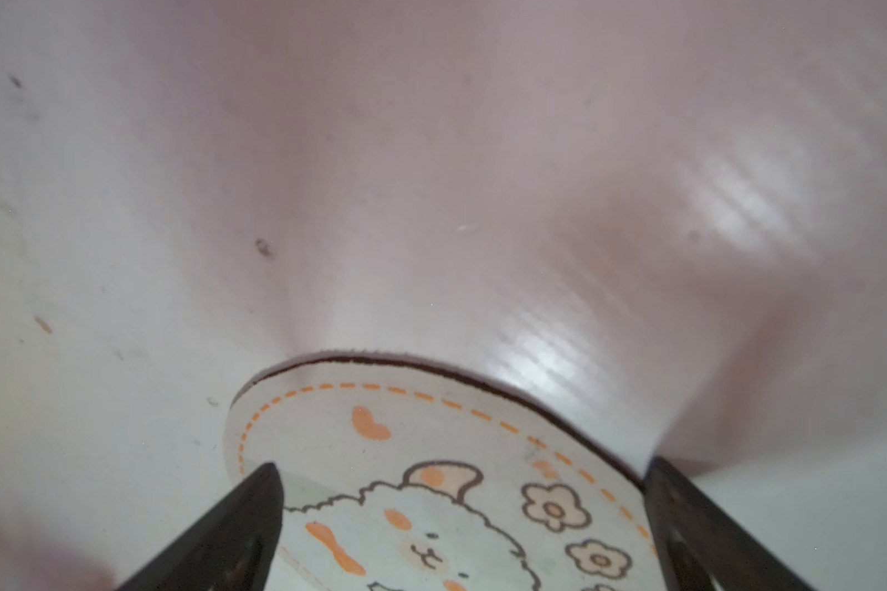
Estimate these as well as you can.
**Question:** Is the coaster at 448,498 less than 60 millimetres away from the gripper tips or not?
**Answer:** yes

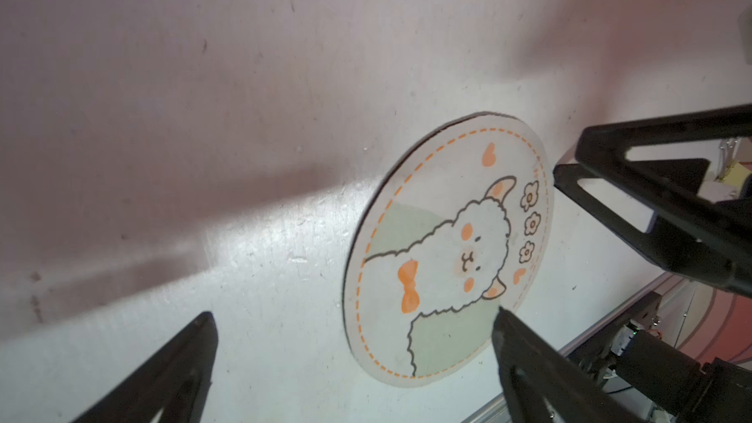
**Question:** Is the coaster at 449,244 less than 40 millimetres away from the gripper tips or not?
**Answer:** no

